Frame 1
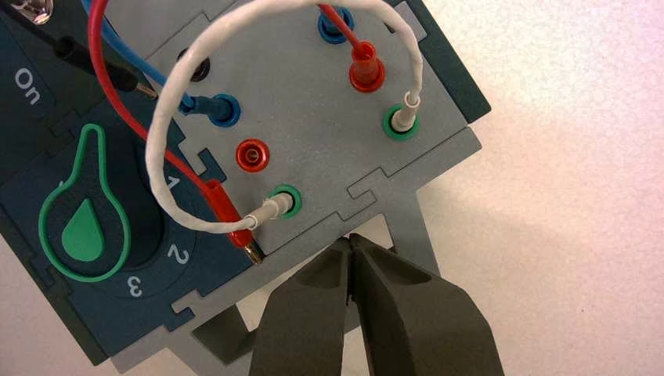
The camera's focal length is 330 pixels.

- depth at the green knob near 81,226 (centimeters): 14.7
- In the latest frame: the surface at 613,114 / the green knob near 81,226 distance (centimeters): 26.9
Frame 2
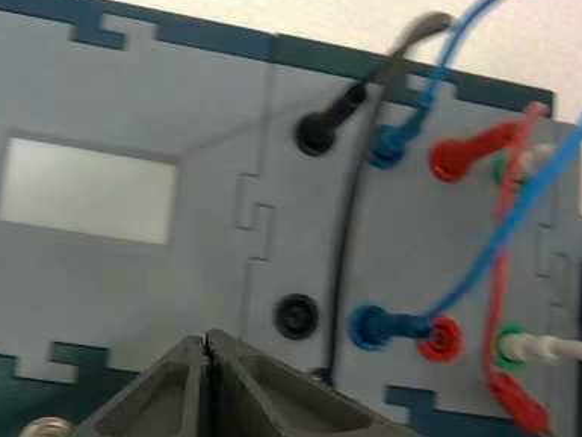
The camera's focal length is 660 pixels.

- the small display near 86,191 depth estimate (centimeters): 17.7
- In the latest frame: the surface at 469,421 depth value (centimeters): 20.3
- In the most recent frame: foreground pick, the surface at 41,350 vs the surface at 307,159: surface at 41,350
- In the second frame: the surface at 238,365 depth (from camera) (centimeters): 11.5
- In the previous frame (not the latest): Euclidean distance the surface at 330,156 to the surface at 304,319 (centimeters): 7.2
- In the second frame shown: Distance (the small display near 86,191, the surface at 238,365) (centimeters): 8.5
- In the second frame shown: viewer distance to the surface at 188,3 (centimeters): 28.0
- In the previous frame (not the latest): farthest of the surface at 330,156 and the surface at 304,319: surface at 330,156
